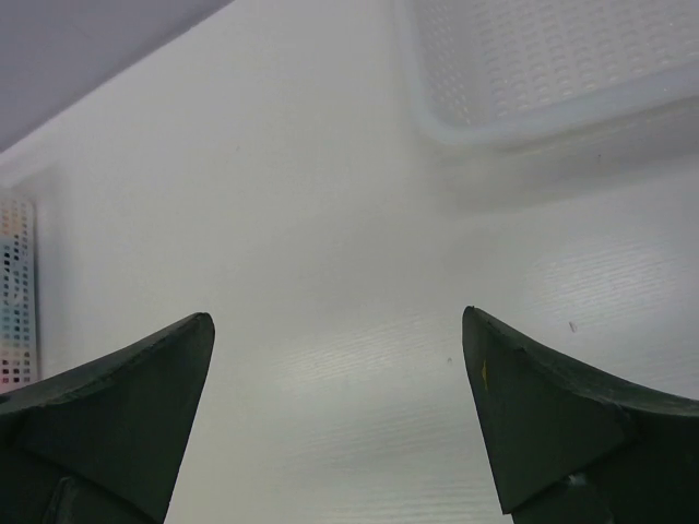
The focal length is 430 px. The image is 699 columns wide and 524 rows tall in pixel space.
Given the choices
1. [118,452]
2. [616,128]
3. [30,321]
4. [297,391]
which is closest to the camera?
[118,452]

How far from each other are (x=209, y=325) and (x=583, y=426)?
115 mm

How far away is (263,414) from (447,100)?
0.306m

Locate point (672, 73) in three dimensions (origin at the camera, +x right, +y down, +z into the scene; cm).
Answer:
(15.9, -9.5, 21.2)

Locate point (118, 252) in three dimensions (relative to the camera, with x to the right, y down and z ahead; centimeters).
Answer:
(-28.3, -1.5, 52.0)

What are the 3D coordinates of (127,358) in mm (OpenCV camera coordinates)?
(-52, 22, 99)

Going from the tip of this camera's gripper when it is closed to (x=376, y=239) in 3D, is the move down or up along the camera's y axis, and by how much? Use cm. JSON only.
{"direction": "up", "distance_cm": 4.2}

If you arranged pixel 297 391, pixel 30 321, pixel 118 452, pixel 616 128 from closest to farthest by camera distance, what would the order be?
1. pixel 118 452
2. pixel 616 128
3. pixel 297 391
4. pixel 30 321

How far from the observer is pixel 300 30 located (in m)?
0.461

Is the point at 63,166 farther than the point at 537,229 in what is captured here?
Yes

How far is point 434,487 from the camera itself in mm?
323

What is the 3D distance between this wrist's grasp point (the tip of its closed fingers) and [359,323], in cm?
22.5

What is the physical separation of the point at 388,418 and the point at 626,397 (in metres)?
0.292

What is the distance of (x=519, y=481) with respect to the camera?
10.0 centimetres

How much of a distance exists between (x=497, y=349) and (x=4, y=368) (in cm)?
60.1

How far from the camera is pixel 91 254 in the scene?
542mm

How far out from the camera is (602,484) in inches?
2.64

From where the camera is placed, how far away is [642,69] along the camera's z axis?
314 mm

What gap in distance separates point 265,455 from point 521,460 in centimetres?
33.5

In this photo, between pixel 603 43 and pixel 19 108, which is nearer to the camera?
pixel 603 43

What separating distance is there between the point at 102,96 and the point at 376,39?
1.341 ft

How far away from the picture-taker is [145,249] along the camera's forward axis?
0.501 meters

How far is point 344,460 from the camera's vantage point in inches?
13.98

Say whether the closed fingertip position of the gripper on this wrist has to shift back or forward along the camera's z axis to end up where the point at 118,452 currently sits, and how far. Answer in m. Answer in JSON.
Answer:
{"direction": "back", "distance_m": 0.060}

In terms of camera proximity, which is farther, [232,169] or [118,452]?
[232,169]

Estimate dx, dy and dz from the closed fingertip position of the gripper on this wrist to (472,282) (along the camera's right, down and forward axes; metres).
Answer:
(0.100, -0.006, 0.190)

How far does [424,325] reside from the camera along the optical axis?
1.143 ft
